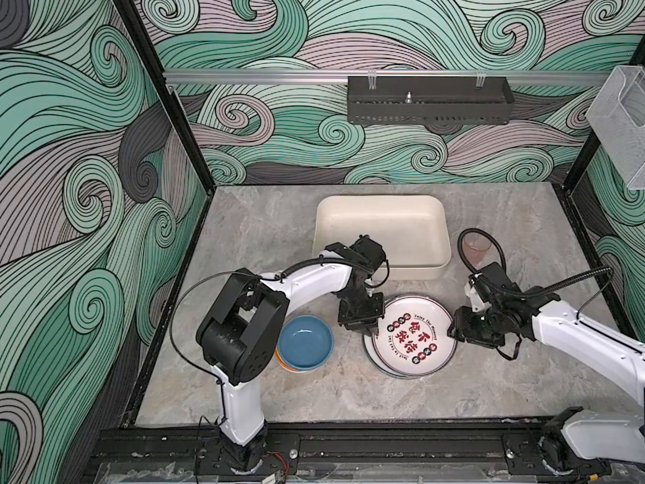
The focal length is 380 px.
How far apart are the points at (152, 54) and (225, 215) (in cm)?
46.9
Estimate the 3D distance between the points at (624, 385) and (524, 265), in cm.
58.9
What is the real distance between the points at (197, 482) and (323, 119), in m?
0.903
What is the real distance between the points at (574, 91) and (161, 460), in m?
1.307
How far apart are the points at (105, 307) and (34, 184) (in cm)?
29.7
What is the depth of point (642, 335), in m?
0.954
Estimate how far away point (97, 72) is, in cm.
78.1
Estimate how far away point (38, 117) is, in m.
0.637
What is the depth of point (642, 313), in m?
0.958
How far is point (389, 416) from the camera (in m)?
0.798
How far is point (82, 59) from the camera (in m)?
0.741
